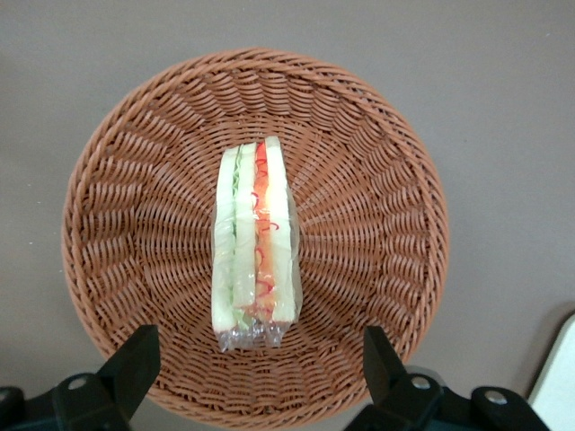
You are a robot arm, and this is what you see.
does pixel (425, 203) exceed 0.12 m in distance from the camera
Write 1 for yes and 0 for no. 1
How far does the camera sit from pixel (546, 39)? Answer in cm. 30.1
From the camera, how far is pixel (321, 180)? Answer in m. 0.296
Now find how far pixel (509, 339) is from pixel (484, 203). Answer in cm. 13.3
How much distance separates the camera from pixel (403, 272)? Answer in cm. 28.4
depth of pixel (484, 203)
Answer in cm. 31.5
